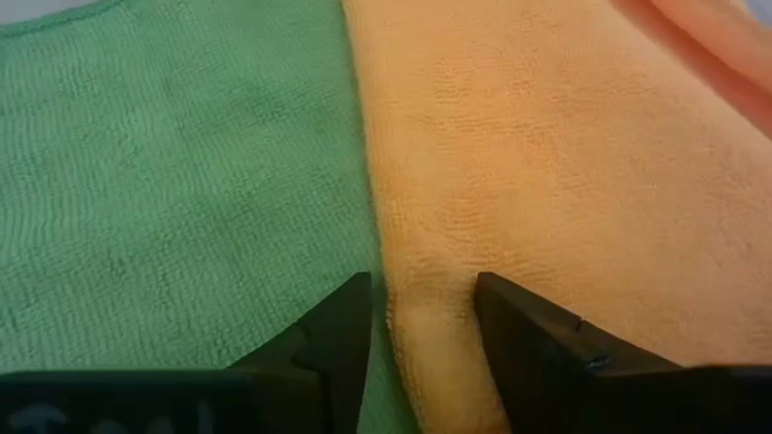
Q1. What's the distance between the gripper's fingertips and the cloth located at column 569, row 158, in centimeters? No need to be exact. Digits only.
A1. 6

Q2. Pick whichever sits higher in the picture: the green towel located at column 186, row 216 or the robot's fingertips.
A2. the green towel located at column 186, row 216

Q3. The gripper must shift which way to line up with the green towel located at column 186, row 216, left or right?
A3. left

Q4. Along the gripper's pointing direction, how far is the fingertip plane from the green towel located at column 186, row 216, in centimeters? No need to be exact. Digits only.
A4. 1

